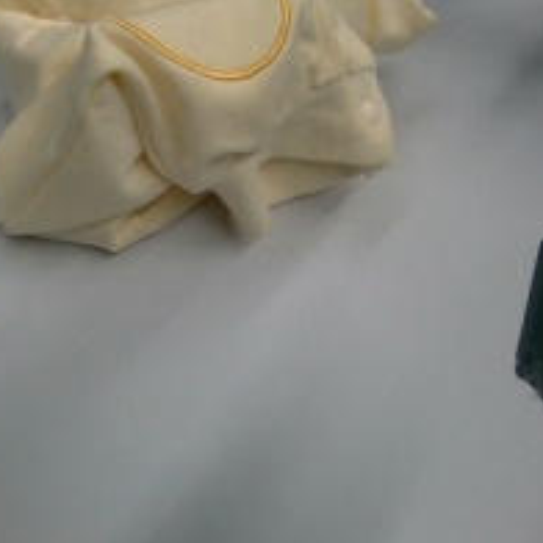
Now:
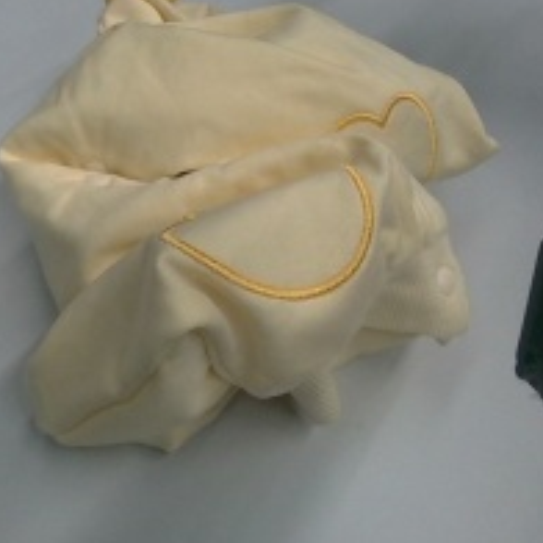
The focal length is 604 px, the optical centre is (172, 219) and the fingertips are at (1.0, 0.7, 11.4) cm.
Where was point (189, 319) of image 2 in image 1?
[110, 64]
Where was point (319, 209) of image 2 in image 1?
[243, 11]
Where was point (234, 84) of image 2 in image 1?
out of view
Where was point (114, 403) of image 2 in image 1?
[55, 166]
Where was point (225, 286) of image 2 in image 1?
[148, 51]
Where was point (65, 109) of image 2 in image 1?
out of view
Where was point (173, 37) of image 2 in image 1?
out of view
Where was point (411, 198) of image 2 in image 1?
[335, 26]
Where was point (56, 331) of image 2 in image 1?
[12, 129]
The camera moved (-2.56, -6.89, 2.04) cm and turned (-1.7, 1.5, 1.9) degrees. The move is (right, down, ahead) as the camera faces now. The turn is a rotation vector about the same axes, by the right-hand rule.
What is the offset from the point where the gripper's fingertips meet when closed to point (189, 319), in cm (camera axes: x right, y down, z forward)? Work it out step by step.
Same point in image 1: (110, 64)
Lens distortion: small
Corrected for the turn = (110, 64) rotated by (1.7, -1.5, -1.9) degrees = (88, 47)
Disparity in y = 47 - 319 = -272 px
Pixels from centre = 47 - 219 = -172 px
Depth = (focal length × move down - pixels from centre × move ahead) / disparity = (604 × (-6.89) - (-172) × 2.04) / (-272) = (-4161.56 - (-350.88)) / (-272) = -3810.68 / (-272) = 14.0 cm
Right of the camera = (x - centre x) × depth / focal length = (189 - 172) × 14.0 / 604 = 0.4 cm
Down from the camera = (y - centre y) × depth / focal length = (319 - 219) × 14.0 / 604 = 2.3 cm
From the fingertips = (right, down, depth) - fingertips = (0.4, 2.3, 14.0) - (1.0, 0.7, 11.4) = (-0.6, 1.6, 2.6) cm
Between the fingers? no
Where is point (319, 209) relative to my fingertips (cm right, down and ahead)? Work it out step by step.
Same point in image 1: (243, 11)
Lens distortion: small
Corrected for the turn = (243, 11) rotated by (1.7, -1.5, -1.9) degrees = (220, -11)
Disparity in y = -11 - 209 = -220 px
Pixels from centre = -11 - 219 = -230 px
Depth = (focal length × move down - pixels from centre × move ahead) / disparity = (604 × (-6.89) - (-230) × 2.04) / (-220) = (-4161.56 - (-469.2)) / (-220) = -3692.36 / (-220) = 16.8 cm
Right of the camera = (x - centre x) × depth / focal length = (319 - 172) × 16.8 / 604 = 4.1 cm
Down from the camera = (y - centre y) × depth / focal length = (209 - 219) × 16.8 / 604 = -0.3 cm
From the fingertips = (right, down, depth) - fingertips = (4.1, -0.3, 16.8) - (1.0, 0.7, 11.4) = (3.1, -1.0, 5.4) cm
Between the fingers? no
